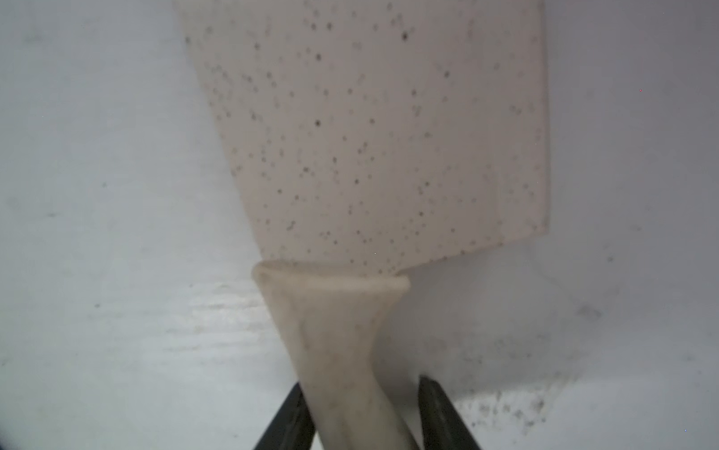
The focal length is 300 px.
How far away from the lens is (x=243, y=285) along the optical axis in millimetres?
75

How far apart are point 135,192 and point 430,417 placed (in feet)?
0.29

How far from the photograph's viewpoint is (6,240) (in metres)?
0.07

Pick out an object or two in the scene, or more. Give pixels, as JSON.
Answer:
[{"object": "knife", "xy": [369, 112]}]

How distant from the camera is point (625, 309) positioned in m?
0.08

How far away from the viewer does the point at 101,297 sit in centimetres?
7.6

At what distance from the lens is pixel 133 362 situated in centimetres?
8.3

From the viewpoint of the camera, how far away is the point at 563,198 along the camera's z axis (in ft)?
0.22

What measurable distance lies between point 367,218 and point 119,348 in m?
0.08

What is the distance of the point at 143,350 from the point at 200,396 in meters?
0.02

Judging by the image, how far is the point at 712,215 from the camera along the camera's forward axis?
6.9cm

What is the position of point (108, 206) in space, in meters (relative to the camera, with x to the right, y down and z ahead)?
(-0.057, -0.004, 0.068)

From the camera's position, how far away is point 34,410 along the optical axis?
8.9 cm

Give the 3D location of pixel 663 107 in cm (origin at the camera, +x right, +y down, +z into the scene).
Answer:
(6.2, -2.2, 6.2)

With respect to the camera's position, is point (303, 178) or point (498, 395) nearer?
point (303, 178)

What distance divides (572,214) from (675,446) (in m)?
0.09

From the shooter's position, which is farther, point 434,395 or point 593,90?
point 434,395
